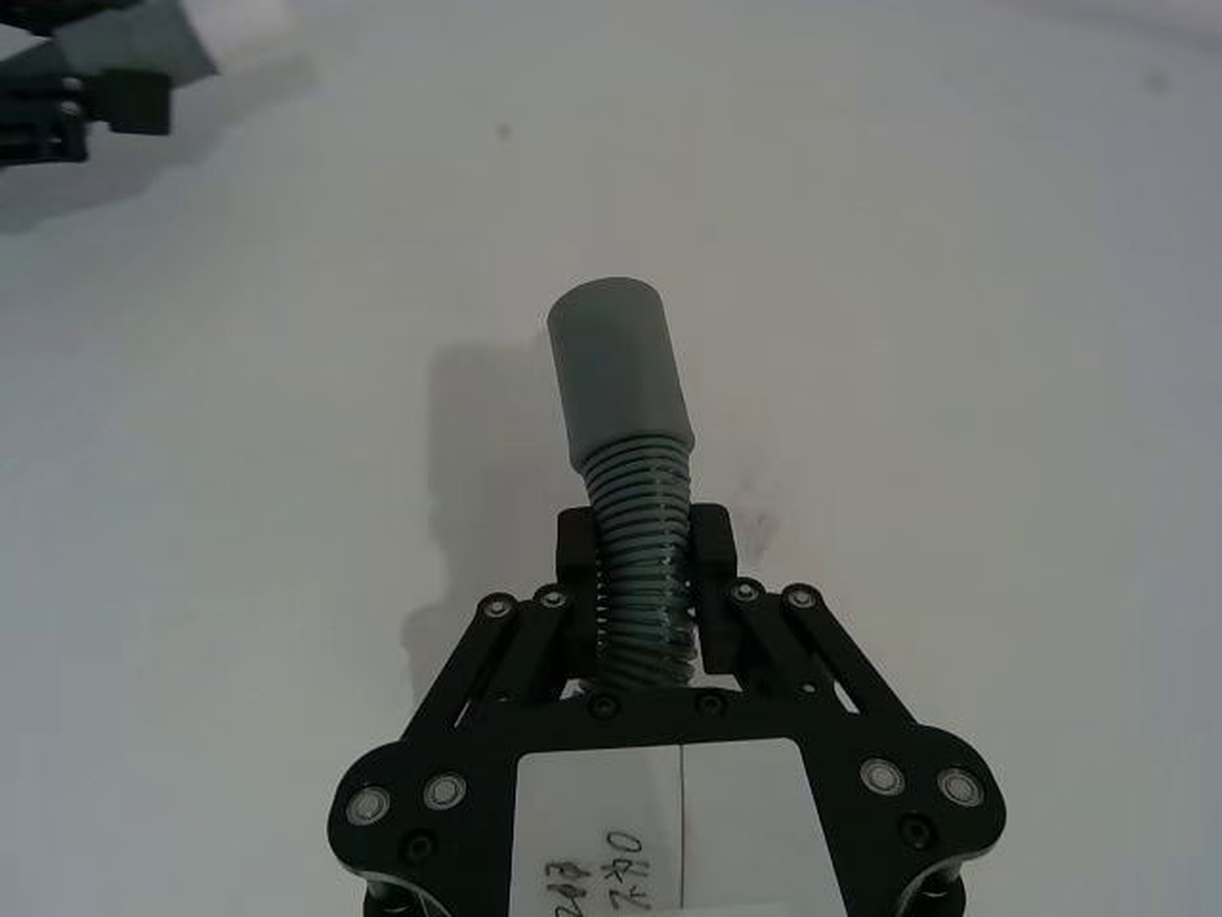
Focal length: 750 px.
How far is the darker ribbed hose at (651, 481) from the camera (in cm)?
16.0
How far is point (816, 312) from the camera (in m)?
0.19
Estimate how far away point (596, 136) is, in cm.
21.0
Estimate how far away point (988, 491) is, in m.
0.17
